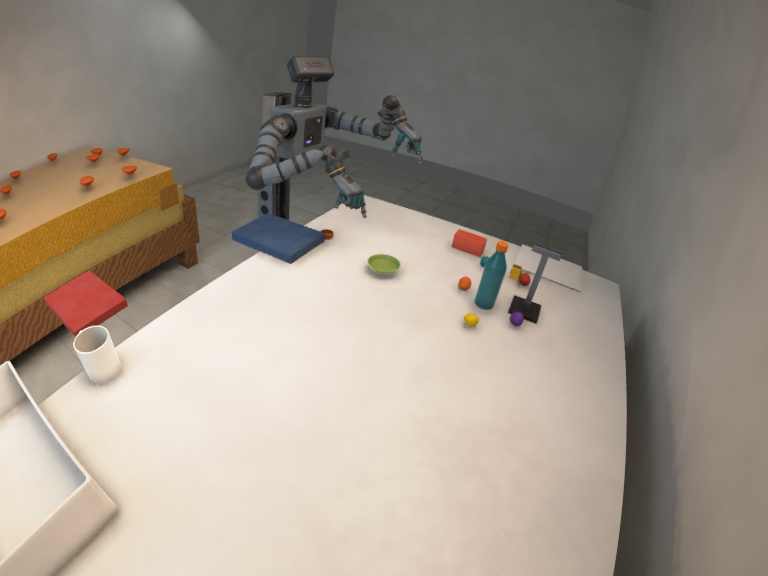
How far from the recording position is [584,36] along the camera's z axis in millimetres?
3529

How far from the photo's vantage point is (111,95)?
97.12 inches

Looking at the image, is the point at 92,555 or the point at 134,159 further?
the point at 134,159

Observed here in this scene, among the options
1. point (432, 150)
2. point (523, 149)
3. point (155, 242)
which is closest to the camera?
point (155, 242)

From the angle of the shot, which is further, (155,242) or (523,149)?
(523,149)

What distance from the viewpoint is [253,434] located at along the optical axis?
2.424 feet

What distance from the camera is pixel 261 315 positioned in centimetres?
104.6

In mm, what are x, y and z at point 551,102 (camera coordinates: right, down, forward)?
(2027, -2245, 4122)

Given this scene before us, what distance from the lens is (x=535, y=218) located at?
402.2 centimetres

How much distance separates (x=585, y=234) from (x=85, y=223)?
14.429 feet

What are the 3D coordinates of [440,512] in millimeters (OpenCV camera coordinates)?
(105, 418, 649)

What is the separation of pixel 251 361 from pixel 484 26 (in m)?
4.845

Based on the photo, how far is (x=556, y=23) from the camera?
3601 mm

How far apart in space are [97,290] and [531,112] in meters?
4.788

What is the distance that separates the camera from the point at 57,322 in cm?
161.9

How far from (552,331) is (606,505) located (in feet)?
1.928

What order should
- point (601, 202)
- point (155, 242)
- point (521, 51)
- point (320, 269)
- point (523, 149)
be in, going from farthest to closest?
point (523, 149) > point (521, 51) > point (601, 202) > point (155, 242) > point (320, 269)

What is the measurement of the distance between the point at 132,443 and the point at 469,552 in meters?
0.690

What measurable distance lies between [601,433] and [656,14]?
356.7 cm

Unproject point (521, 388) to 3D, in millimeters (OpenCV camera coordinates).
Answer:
(348, 254, 936)

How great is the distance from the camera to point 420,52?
178.07 inches

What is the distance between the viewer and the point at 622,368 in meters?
1.032
